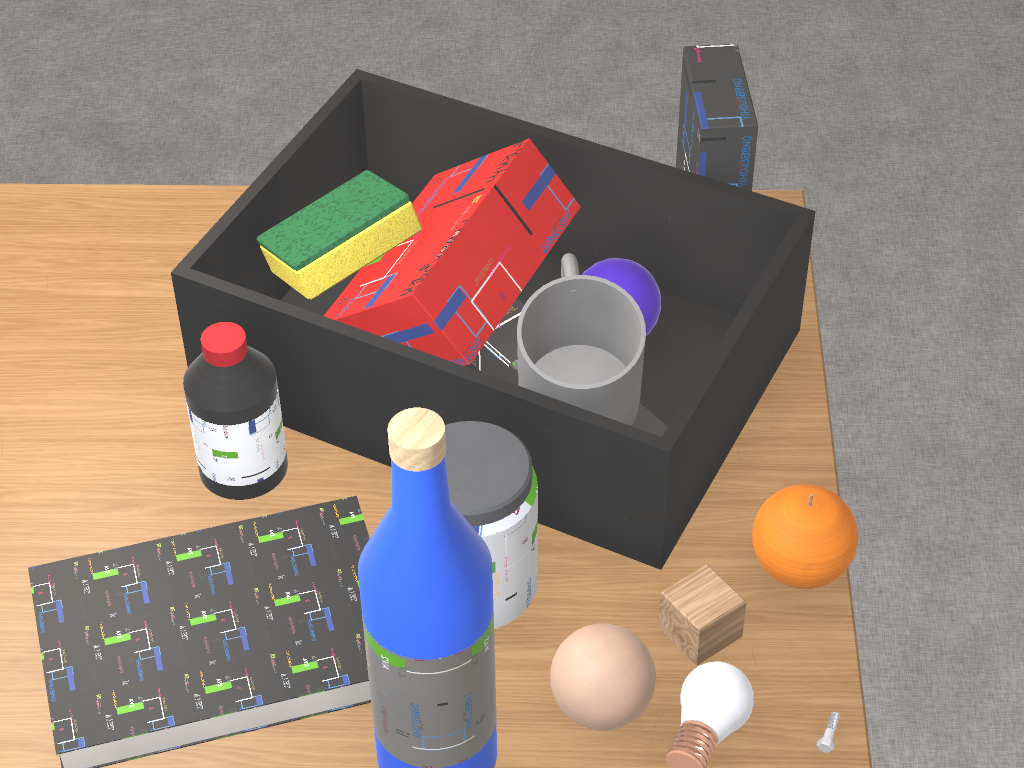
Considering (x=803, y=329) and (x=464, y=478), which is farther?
(x=803, y=329)

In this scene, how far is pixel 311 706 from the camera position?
4.188 ft

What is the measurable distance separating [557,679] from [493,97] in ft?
5.518

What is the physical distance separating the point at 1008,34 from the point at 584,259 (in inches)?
61.21

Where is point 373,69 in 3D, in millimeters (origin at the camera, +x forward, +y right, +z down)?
(2867, -198, -451)

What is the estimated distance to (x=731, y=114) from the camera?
4.743 feet

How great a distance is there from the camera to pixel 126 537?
1.387 meters

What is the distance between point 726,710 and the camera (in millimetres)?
1238

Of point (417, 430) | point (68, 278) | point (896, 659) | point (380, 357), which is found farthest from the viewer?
point (896, 659)

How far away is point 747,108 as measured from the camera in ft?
4.758

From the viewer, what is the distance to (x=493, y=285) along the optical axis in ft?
4.619

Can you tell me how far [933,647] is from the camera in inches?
84.62

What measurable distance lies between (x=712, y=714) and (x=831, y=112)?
1690 millimetres

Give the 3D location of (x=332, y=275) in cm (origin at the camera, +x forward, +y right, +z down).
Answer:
(142.2, -12.8, -7.7)

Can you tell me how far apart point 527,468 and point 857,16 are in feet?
6.075

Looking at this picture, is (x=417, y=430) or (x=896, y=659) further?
(x=896, y=659)

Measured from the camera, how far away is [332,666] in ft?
4.195
